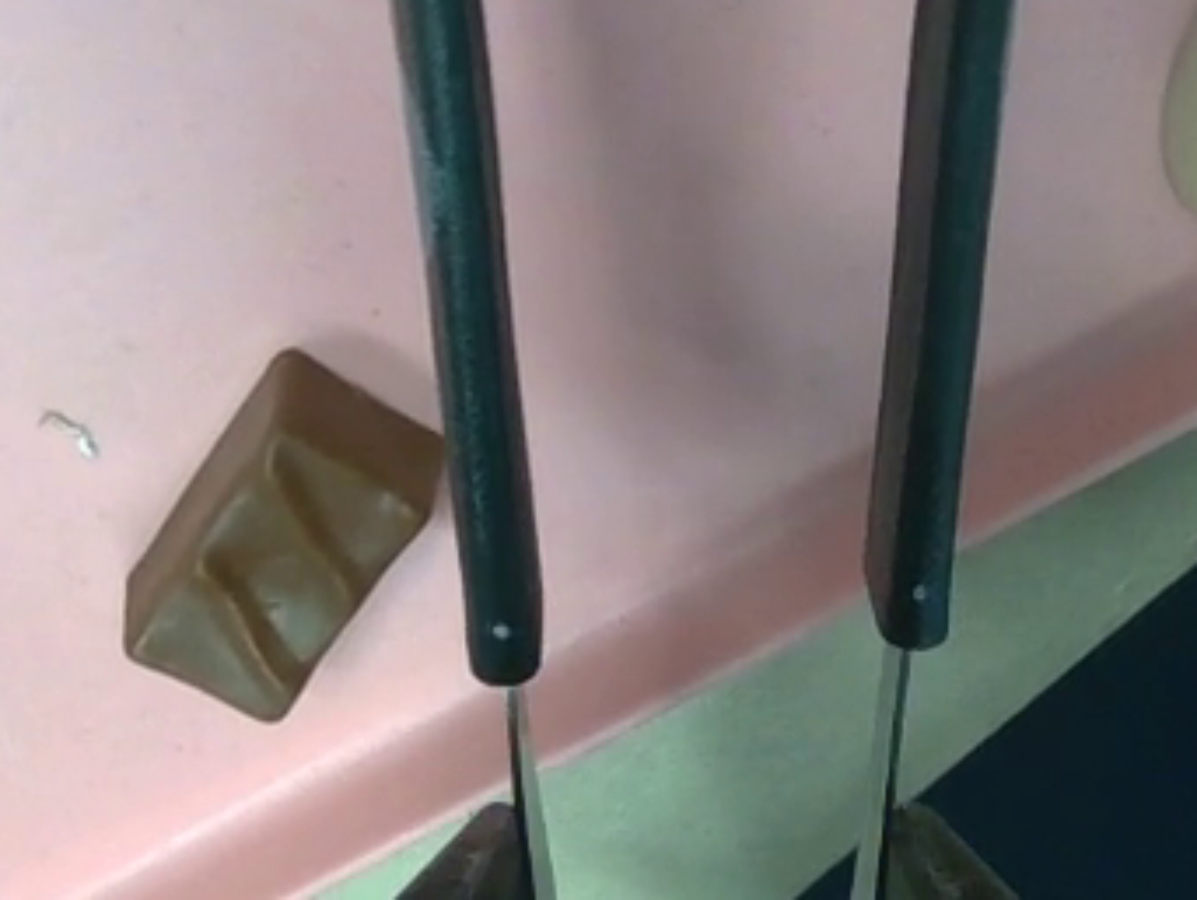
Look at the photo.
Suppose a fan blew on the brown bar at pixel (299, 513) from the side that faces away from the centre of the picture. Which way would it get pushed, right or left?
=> right
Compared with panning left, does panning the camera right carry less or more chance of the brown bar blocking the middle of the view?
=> less
